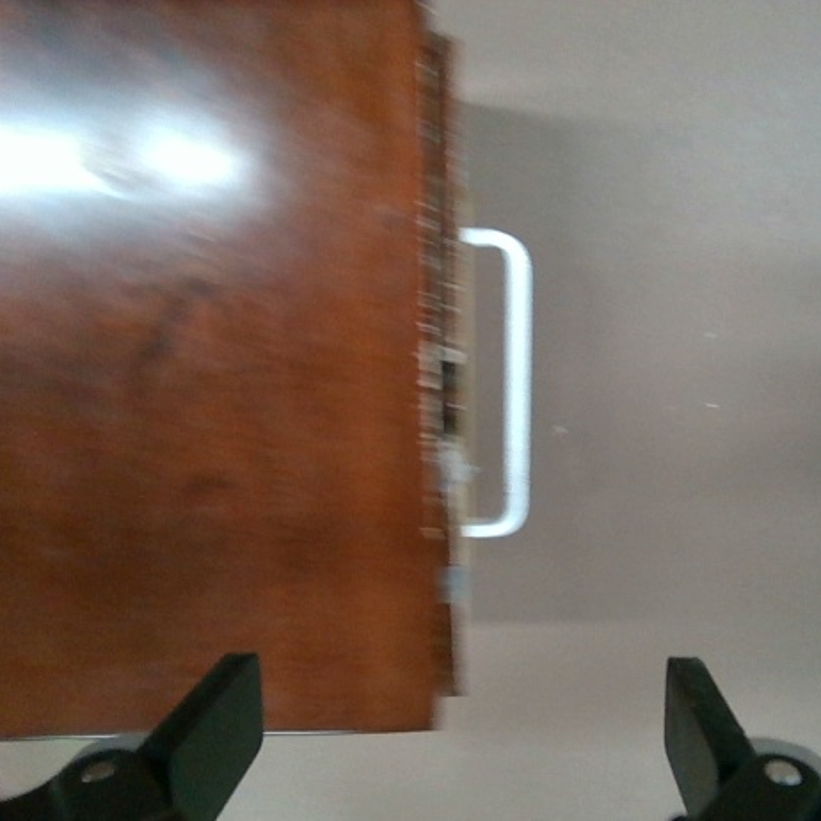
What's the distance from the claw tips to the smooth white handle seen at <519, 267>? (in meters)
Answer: 0.39 m, roughly.
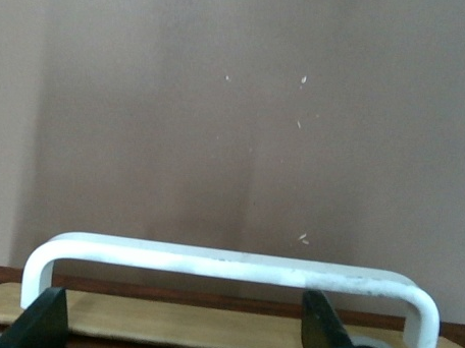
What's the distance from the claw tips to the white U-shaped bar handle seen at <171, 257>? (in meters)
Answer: 0.03 m, roughly.
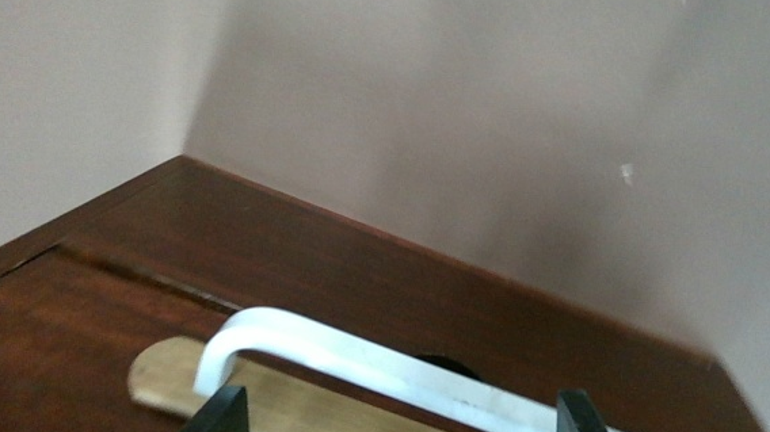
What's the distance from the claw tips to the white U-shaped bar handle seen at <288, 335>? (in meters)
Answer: 0.05 m, roughly.
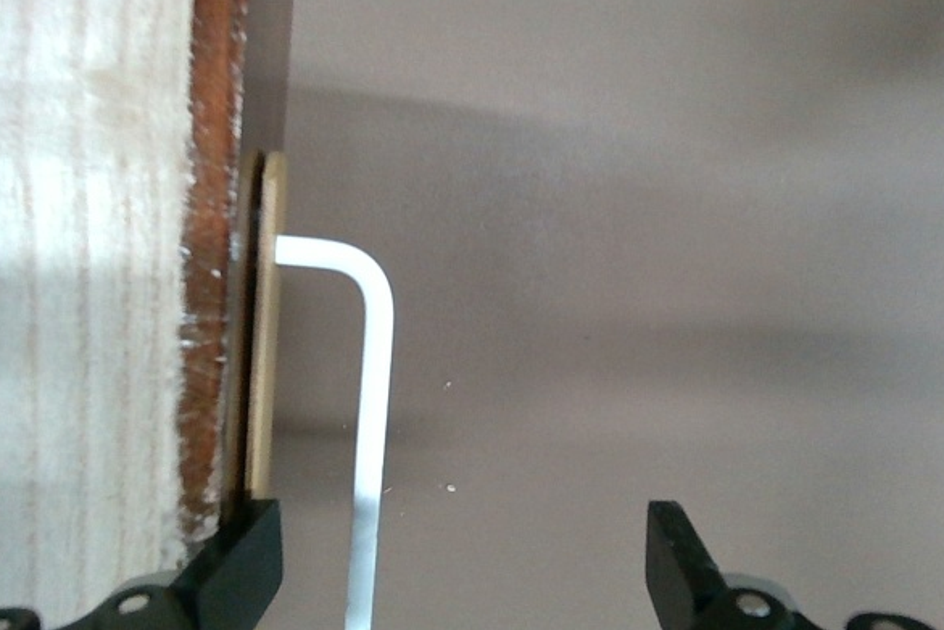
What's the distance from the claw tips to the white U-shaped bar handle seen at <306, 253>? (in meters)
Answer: 0.08 m, roughly.
